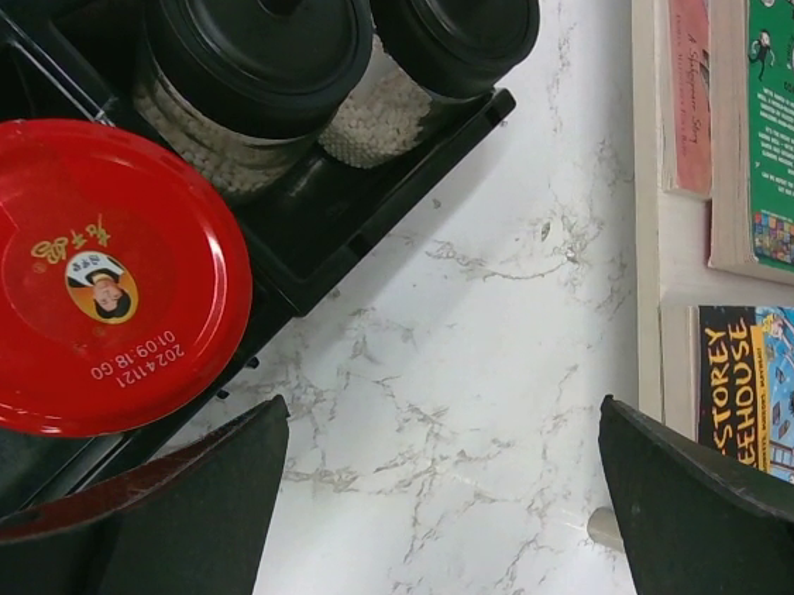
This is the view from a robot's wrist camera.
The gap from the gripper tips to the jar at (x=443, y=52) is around 13.0 centimeters.
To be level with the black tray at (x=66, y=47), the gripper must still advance 8.6 centimeters.
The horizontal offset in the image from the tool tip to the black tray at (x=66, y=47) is 10.8 centimeters left.
